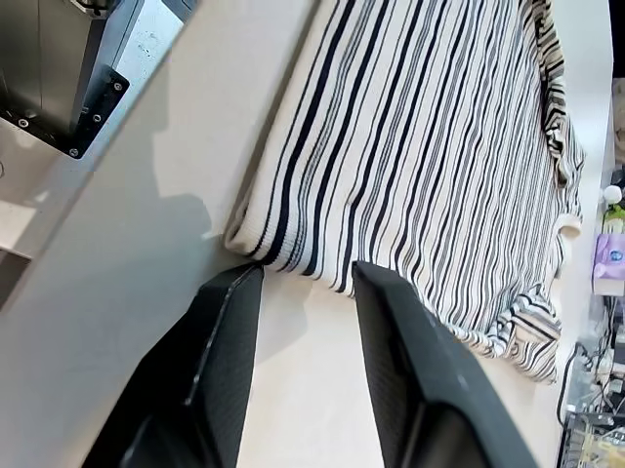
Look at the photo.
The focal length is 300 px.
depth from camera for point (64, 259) 7.3 cm
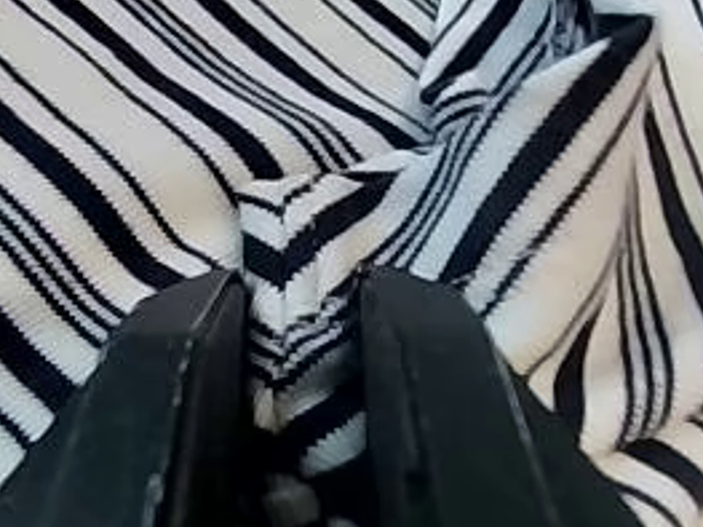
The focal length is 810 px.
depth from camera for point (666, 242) 11.1 cm
